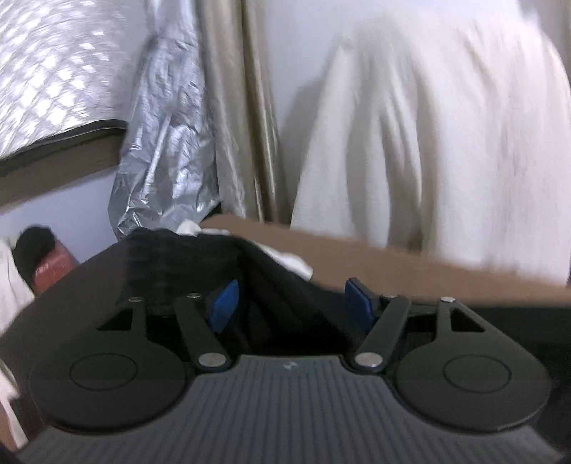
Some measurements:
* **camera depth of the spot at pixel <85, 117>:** 51 centimeters
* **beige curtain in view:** yes
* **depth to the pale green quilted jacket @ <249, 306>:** can't see any pale green quilted jacket
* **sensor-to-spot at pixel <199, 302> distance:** 10 centimeters
